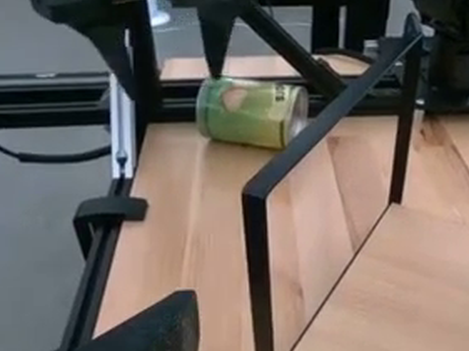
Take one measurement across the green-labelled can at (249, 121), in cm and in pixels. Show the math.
Physical size ~ 6.6 cm
Edge pixels: (246, 144), (255, 80)
Size in pixels = sqrt((255 - 246)**2 + (144 - 80)**2) = 65 px
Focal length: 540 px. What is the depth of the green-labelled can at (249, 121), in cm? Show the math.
Distance = focal length * physical size / size in pixels = 540 * 6.6 / 65 = 54.8 cm
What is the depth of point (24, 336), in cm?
141.9
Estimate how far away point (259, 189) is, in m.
0.21
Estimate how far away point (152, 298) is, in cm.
40.3
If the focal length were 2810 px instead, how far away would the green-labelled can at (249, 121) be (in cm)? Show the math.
Distance = focal length * physical size / size in pixels = 2810 * 6.6 / 65 = 285.3 cm
